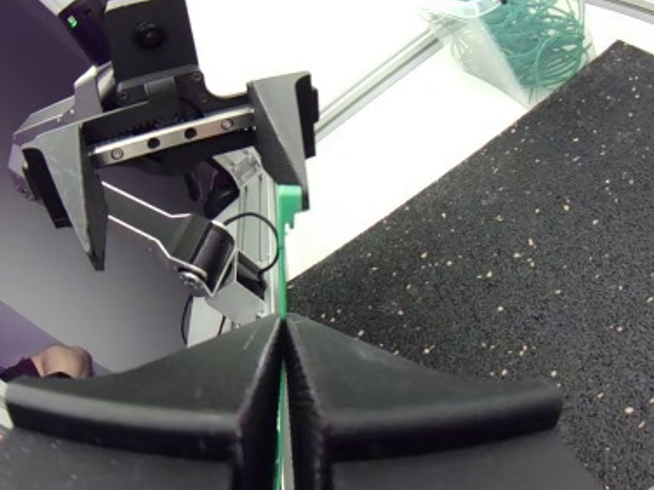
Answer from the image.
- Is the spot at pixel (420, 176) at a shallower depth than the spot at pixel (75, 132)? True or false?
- false
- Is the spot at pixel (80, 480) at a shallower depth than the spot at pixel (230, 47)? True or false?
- true
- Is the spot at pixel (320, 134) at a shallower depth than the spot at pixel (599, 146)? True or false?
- false
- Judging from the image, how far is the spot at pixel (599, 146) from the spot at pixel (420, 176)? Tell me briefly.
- Around 9.6 inches.
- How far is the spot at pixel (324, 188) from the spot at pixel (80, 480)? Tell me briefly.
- About 25.2 inches apart.
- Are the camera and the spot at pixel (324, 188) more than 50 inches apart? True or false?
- false
